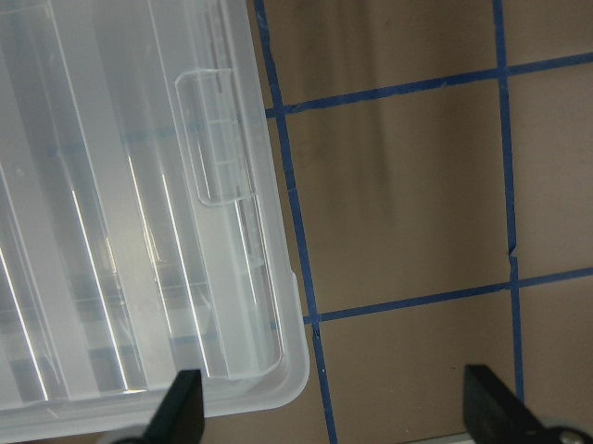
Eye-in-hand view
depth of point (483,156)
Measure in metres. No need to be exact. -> approx. 0.47 m
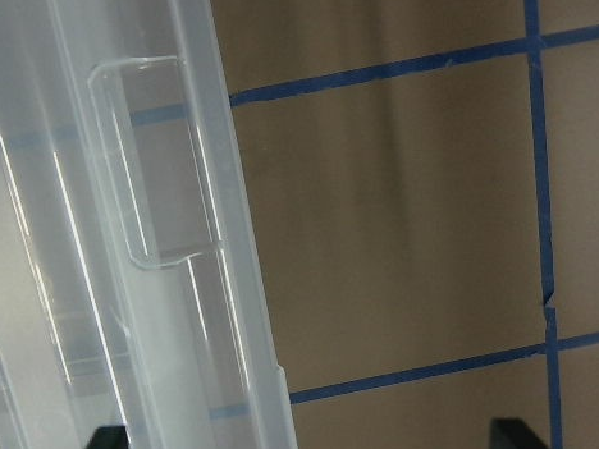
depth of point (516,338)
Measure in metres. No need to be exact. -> approx. 0.49 m
